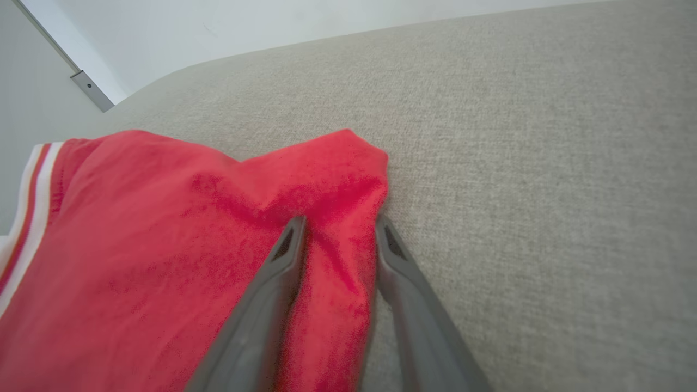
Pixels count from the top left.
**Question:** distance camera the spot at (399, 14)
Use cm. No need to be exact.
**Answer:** It's 44 cm away.

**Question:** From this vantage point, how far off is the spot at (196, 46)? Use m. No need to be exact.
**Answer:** It's 0.64 m away.

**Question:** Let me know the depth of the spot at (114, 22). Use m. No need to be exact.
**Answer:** I'd estimate 0.68 m.

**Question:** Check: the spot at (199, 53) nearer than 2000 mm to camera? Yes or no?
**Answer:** Yes

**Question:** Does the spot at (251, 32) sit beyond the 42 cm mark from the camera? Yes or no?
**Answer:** Yes

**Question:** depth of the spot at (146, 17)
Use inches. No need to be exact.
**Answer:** It's roughly 25 in from the lens.

